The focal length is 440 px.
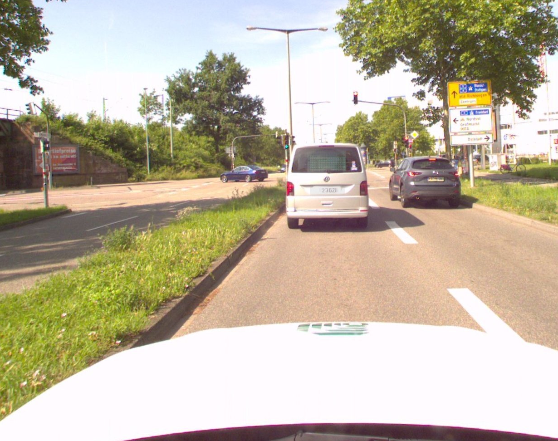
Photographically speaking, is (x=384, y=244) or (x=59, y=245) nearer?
(x=384, y=244)

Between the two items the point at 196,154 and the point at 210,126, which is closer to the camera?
the point at 196,154

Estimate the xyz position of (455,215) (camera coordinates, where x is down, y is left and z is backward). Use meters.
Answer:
(-0.12, -4.81, -11.56)

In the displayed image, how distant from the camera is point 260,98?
3073 inches

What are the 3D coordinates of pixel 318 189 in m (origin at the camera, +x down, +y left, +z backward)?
(-0.65, -0.88, -9.33)

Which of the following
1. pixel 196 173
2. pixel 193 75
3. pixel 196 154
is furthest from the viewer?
pixel 193 75

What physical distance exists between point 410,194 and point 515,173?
1869 centimetres

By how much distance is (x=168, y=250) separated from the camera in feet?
20.1

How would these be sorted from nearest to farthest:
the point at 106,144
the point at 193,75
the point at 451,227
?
1. the point at 451,227
2. the point at 106,144
3. the point at 193,75

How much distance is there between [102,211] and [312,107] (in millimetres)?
48437

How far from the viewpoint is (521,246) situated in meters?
7.32

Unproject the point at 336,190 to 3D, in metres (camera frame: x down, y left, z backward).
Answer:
(-0.63, -1.26, -9.26)

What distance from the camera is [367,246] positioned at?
784cm

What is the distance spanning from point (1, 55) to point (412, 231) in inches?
657

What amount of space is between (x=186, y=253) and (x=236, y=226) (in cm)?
204

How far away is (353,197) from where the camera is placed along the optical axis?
9.19m

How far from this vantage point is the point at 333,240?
8.51 m

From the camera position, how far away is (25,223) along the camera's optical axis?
15.4 meters

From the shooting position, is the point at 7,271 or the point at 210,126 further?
the point at 210,126

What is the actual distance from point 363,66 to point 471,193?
374 inches

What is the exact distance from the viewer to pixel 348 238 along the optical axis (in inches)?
337

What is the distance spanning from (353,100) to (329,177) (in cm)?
1998

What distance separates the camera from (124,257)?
22.2ft
